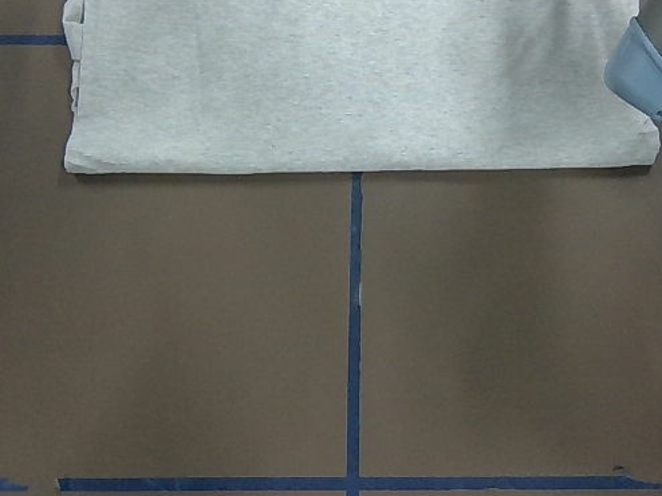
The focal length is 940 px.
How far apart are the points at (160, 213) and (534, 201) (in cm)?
33.5
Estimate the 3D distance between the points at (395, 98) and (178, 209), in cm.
22.2
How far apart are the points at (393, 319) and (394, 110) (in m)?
0.192
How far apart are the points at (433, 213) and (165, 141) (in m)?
0.249
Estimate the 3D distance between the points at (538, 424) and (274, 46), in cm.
41.6
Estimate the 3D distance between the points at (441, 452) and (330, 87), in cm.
33.9
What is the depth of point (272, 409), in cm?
78.1
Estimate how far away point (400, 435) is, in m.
0.768
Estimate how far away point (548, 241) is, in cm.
83.1
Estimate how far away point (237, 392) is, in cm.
78.5
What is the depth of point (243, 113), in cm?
86.4
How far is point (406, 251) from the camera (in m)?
0.826
